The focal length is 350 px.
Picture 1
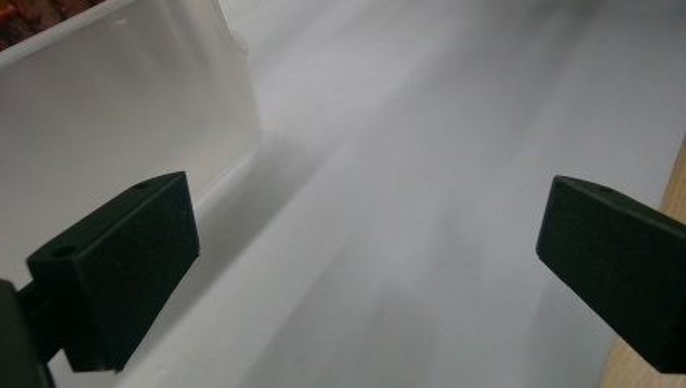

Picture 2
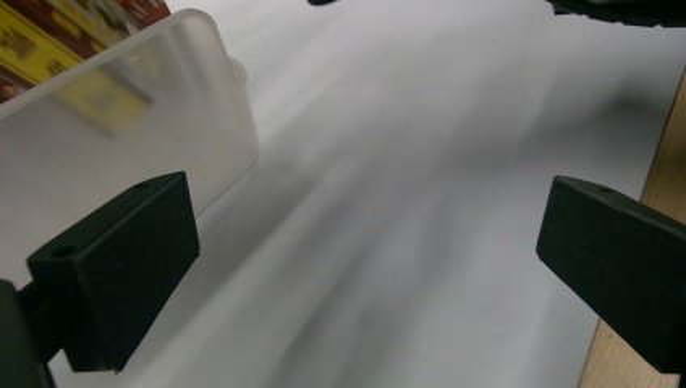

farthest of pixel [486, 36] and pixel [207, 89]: pixel [486, 36]
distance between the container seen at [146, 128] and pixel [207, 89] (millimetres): 30
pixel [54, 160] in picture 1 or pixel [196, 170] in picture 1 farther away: pixel [196, 170] in picture 1
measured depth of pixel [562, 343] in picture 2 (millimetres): 130
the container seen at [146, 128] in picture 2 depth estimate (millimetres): 130
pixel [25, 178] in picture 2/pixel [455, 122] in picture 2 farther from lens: pixel [455, 122] in picture 2
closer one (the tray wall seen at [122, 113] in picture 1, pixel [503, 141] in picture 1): tray wall seen at [122, 113] in picture 1
